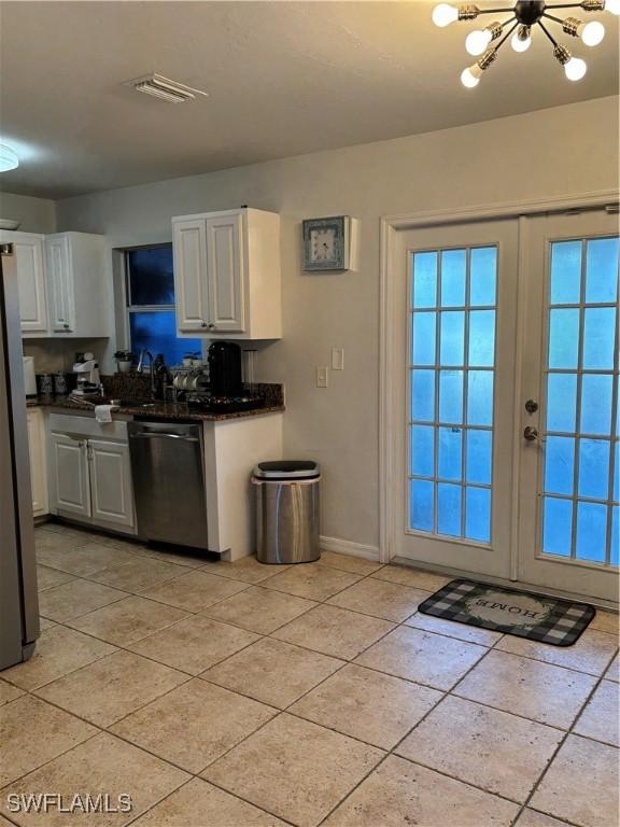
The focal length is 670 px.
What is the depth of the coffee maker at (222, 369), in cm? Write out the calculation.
Endpoints: (223, 340), (226, 397)
Physical span ~ 36.3 cm
Span in pixels = sqrt((226 - 223)**2 + (397 - 340)**2) = 57 px
Depth = focal length * physical span / span in pixels = 670 * 36.3 / 57 = 426.7 cm
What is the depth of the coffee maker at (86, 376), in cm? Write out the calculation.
Endpoints: (86, 352), (86, 396)
Physical span ~ 34.9 cm
Span in pixels = 396 - 352 = 44 px
Depth = focal length * physical span / span in pixels = 670 * 34.9 / 44 = 531.4 cm
